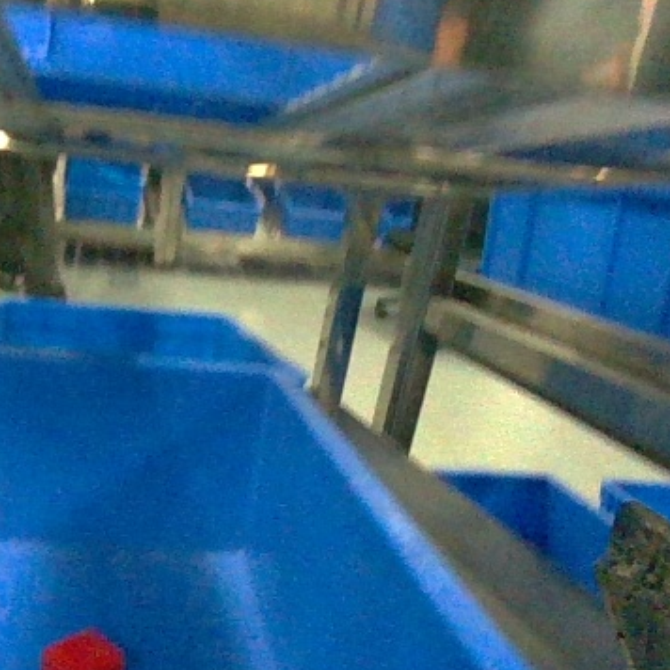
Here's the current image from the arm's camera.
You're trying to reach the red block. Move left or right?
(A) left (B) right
A
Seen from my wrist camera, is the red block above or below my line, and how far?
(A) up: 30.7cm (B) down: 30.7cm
B
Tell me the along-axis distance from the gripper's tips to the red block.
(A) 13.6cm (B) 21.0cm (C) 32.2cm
B
